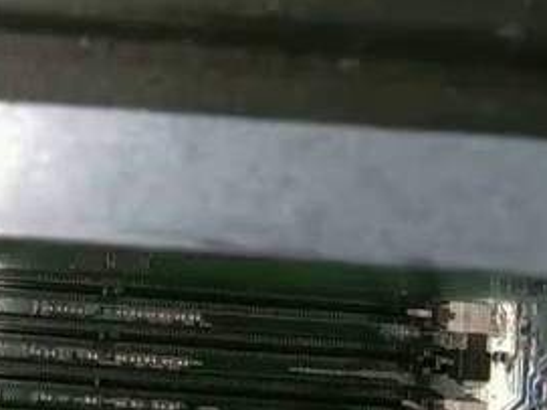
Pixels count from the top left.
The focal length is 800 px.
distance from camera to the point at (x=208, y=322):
18.3 centimetres
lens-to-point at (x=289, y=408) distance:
18.3 centimetres
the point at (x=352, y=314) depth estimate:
18.6 centimetres
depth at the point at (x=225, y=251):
3.9 centimetres
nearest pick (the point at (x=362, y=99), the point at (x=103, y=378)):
The point at (x=362, y=99)
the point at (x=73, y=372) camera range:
17.9 centimetres
